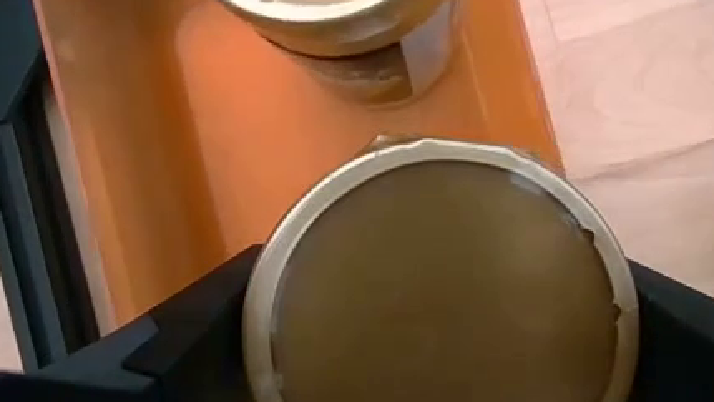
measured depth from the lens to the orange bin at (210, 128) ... 21 centimetres
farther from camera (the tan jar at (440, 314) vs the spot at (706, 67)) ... the spot at (706, 67)
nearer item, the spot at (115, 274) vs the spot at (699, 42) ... the spot at (115, 274)
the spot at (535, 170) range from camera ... 8 centimetres
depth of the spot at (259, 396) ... 8 centimetres
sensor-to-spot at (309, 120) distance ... 21 centimetres
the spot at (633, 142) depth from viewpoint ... 19 centimetres
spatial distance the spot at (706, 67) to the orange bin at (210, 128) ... 19 centimetres
